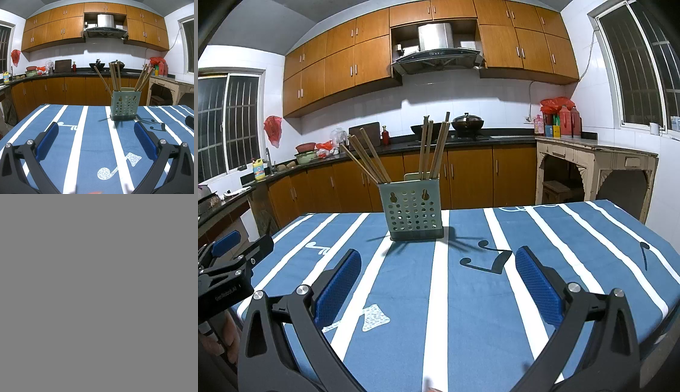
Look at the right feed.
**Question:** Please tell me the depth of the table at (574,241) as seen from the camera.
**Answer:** Measured from the camera, the table at (574,241) is 32.9 centimetres away.

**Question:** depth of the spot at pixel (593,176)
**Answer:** Measured from the camera, the spot at pixel (593,176) is 67.8 centimetres away.

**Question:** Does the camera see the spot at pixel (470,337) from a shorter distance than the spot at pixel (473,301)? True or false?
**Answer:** True

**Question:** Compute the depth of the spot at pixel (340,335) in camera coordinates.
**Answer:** The camera is separated from the spot at pixel (340,335) by 17.7 centimetres.

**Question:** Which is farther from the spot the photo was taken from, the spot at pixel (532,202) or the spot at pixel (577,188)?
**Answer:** When the spot at pixel (532,202) and the spot at pixel (577,188) are compared by camera distance, the farther is the spot at pixel (532,202).

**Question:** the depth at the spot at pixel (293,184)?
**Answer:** The estimated depth of the spot at pixel (293,184) from the camera is 142.0 centimetres.

